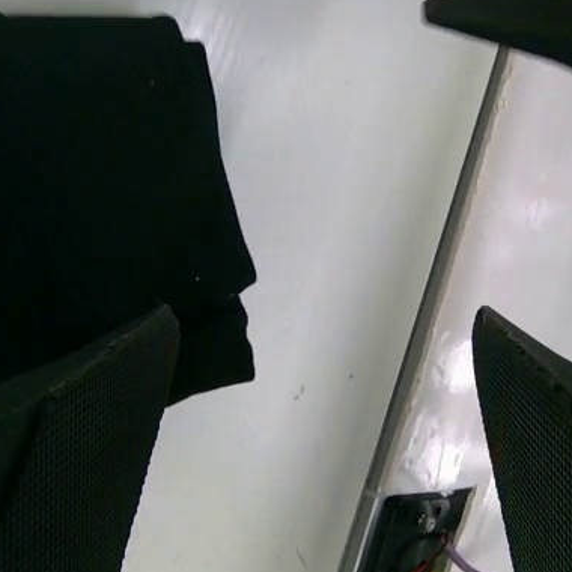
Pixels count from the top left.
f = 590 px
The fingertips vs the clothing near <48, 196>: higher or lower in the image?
In the image, the fingertips appear lower than the clothing near <48, 196>.
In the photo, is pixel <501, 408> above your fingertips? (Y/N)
N.
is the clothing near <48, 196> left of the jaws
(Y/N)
Y
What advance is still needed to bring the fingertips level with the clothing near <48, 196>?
Looks like 0.059 m.
